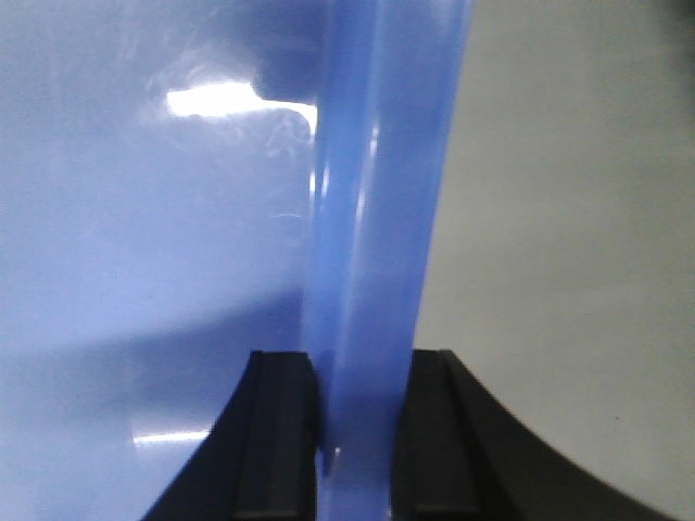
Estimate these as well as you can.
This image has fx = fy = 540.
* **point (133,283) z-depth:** 14.5 cm
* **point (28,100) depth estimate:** 12.8 cm
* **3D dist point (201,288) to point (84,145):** 4.6 cm
